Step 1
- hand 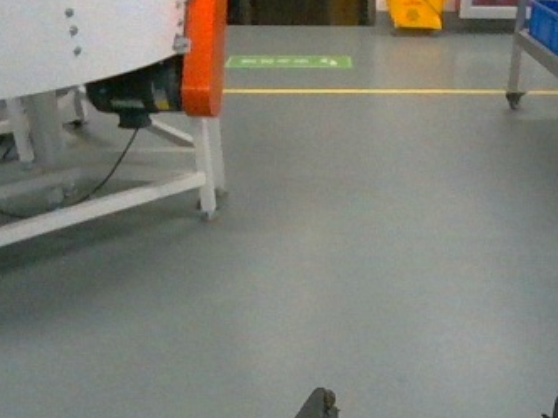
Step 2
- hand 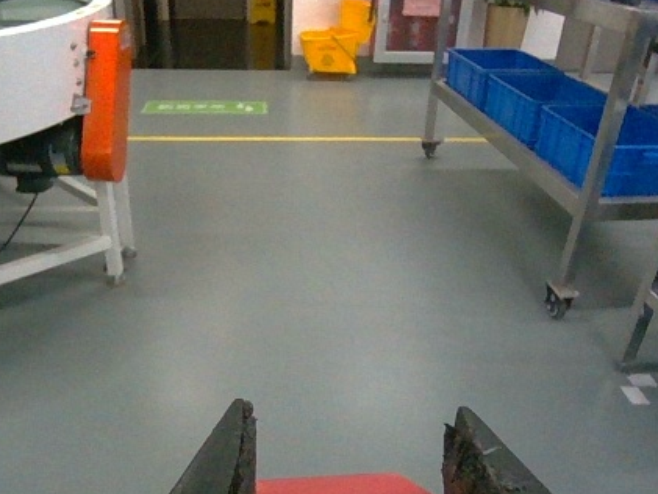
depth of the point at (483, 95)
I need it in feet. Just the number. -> 8.7
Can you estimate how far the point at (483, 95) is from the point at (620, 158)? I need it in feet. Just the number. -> 3.0
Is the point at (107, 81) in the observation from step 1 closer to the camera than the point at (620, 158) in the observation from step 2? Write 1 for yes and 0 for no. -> 0
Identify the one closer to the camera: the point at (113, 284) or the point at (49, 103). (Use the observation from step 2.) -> point at (49, 103)
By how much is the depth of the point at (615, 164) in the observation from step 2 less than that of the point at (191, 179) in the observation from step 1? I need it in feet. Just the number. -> 1.7
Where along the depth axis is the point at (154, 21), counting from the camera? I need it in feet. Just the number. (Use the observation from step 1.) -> 6.4
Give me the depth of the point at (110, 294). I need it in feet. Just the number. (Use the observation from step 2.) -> 6.6
